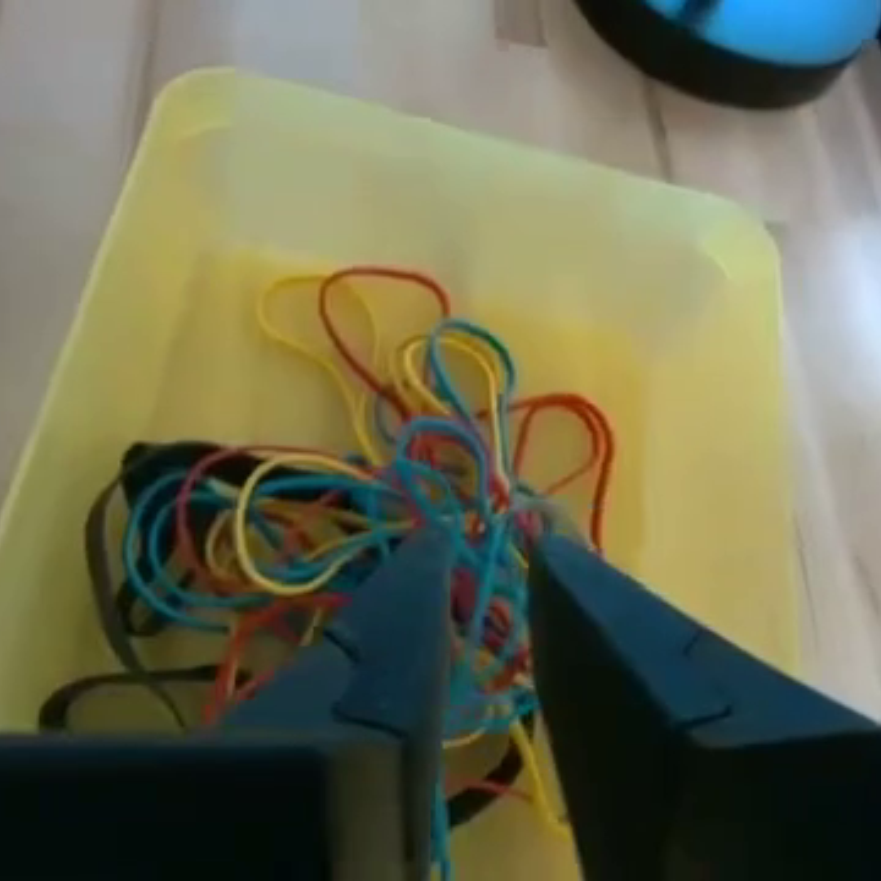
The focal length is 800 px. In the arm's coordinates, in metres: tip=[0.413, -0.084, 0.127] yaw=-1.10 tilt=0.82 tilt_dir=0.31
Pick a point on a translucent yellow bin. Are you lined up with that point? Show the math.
Translucent yellow bin: at (613, 267)
Spot straight below the gripper: (384, 700)
Gap right in the image ~ 0.073 m
Gap up in the image ~ 0.142 m
Image right, in the arm's axes = (cos(yaw), sin(yaw)) = (cos(-1.10), sin(-1.10)) = (0.454, -0.891)
Image up, in the arm's axes = (-sin(yaw), cos(yaw)) = (0.891, 0.454)
Move = gap right * image right + gap up * image up = 0.073 * (0.454, -0.891) + 0.142 * (0.891, 0.454) = (0.160, -0.001) m
New position = tip + move = (0.413, -0.084) + (0.160, -0.001) = (0.573, -0.085) m
Length of the move = sqrt(0.160**2 + (-0.001)**2) = 0.160 m
Lined up (within 0.02 m)? 0.160 >= 0.02, so no
